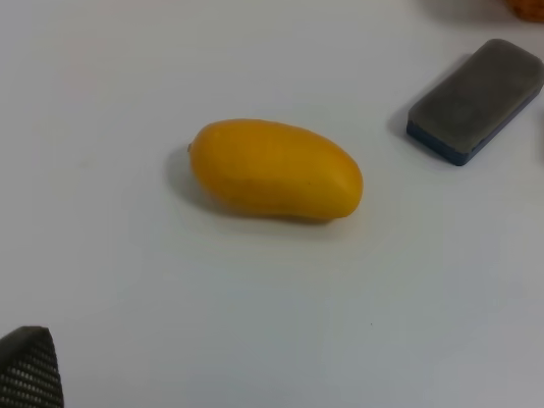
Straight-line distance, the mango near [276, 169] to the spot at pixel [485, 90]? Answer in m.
0.160

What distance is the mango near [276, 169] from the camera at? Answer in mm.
333

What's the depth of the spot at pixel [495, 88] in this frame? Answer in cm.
39.8

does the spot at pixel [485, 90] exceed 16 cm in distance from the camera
yes

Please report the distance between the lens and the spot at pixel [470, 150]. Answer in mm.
373

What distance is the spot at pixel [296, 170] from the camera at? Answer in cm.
33.3

